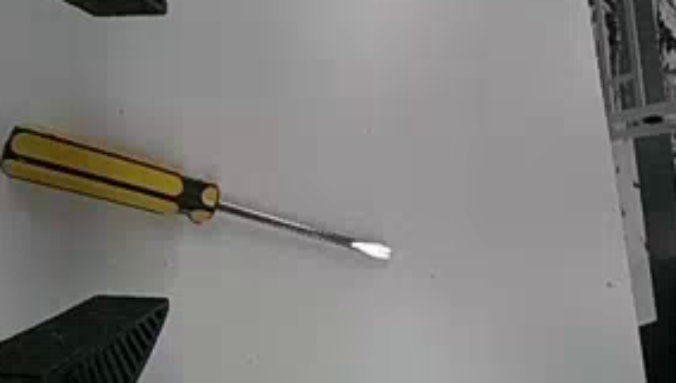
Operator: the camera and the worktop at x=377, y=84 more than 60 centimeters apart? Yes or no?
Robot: No.
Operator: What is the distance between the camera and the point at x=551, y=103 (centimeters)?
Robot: Approx. 39.1 centimeters.
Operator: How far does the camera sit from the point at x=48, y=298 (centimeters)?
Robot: Approx. 20.2 centimeters.
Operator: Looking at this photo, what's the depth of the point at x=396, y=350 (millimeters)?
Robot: Approx. 291 millimeters.
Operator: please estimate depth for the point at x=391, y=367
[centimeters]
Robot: Approx. 28.8 centimeters.
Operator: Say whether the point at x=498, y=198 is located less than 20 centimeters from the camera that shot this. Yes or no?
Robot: No.
